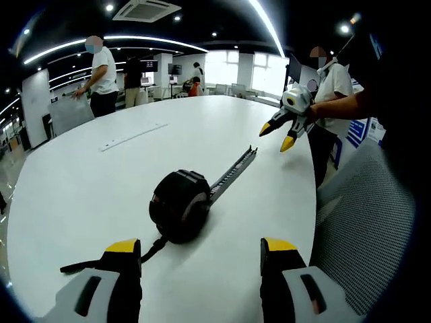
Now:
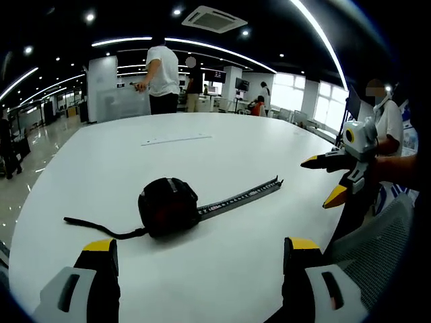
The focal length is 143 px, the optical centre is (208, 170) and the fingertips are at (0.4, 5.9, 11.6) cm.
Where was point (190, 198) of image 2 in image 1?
[206, 185]
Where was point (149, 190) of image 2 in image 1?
[162, 191]
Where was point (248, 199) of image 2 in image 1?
[237, 172]
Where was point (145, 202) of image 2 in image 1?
[164, 206]
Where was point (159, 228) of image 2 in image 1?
[183, 230]
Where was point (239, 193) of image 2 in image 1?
[226, 169]
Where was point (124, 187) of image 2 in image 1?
[103, 201]
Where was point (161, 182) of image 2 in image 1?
[174, 178]
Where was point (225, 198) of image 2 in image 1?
[217, 177]
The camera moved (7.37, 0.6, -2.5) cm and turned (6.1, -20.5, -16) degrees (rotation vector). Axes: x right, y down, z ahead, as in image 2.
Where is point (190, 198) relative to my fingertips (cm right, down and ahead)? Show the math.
Same point in image 1: (206, 185)
Lens distortion: small
With the camera's turn undone = (206, 185) rotated by (-6.1, 20.5, 16) degrees = (252, 208)
Parallax in x = 252 - 190 = 62 px
Pixels from centre = 252 - 208 = 44 px
Depth = (focal length * move right - pixels from centre * move ahead) / parallax = (143 * 7.37 - 44 * (-2.5)) / 62 = (1053.91 - (-110)) / 62 = 1163.91 / 62 = 18.8 cm
Right of the camera = (x - centre x) * depth / focal length = (190 - 208) * 18.8 / 143 = -2.4 cm
Down from the camera = (y - centre y) * depth / focal length = (198 - 170) * 18.8 / 143 = 3.7 cm
From the fingertips = (right, down, depth) - fingertips = (-2.4, 3.7, 18.8) - (0.4, 5.9, 11.6) = (-2.8, -2.2, 7.2) cm
Between the fingers? no
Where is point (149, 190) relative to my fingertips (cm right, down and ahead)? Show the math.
Same point in image 1: (162, 191)
Lens distortion: small
With the camera's turn undone = (162, 191) rotated by (-6.1, 20.5, 16) degrees = (208, 199)
Parallax in x = 208 - 149 = 59 px
Pixels from centre = 208 - 208 = 0 px
Depth = (focal length * move right - pixels from centre * move ahead) / parallax = (143 * 7.37 - 0 * (-2.5)) / 59 = (1053.91 - 0) / 59 = 1053.91 / 59 = 17.9 cm
Right of the camera ≈ -7.8 cm
Down from the camera ≈ 2.5 cm
From the fingertips = (right, down, depth) - fingertips = (-7.8, 2.5, 17.9) - (0.4, 5.9, 11.6) = (-8.2, -3.4, 6.3) cm
Between the fingers? no
